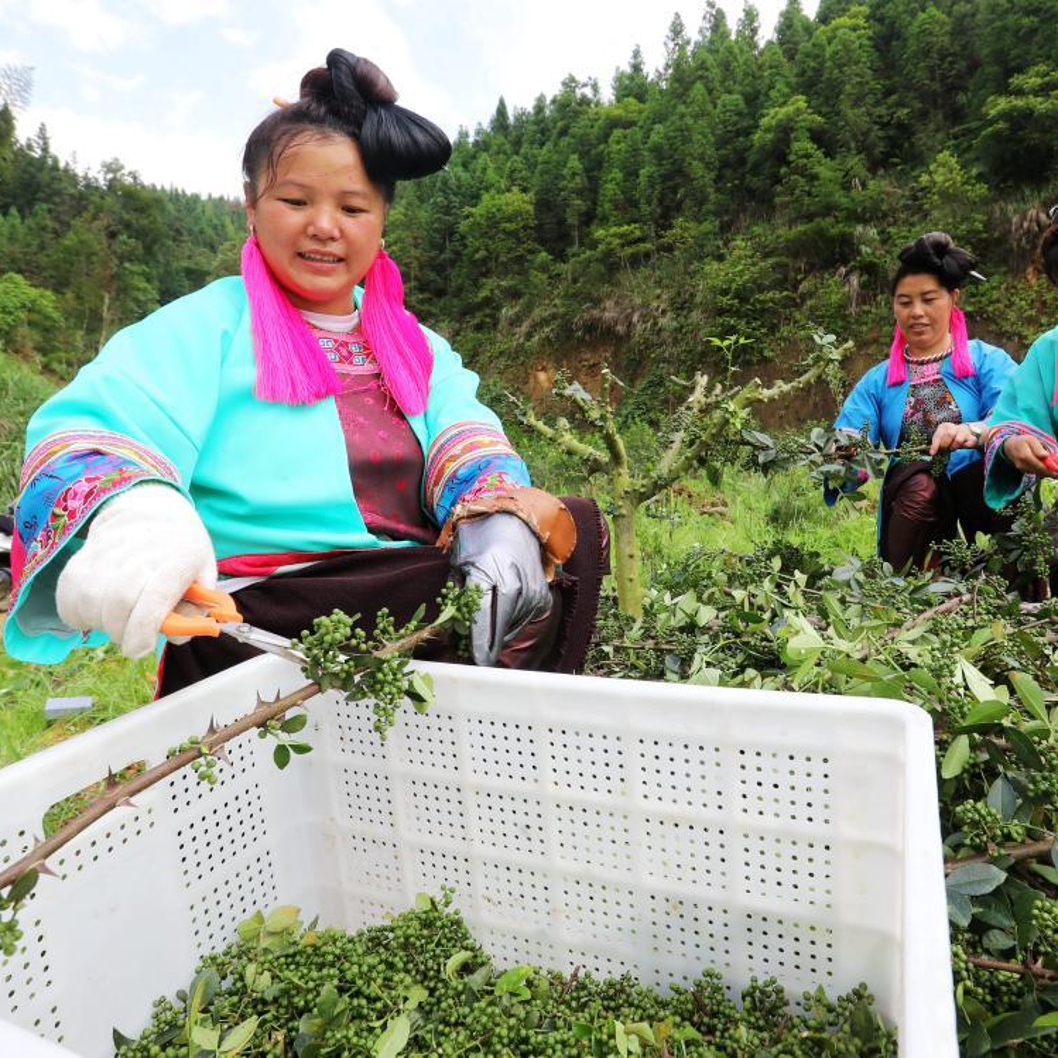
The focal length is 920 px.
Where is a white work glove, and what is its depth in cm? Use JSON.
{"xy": [134, 567], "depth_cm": 85.5}
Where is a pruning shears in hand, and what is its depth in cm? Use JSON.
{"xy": [225, 623], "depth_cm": 86.5}
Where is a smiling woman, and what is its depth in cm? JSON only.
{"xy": [295, 435], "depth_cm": 118.8}
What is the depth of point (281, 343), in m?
1.205
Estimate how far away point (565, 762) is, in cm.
89.5
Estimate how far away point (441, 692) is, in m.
0.921
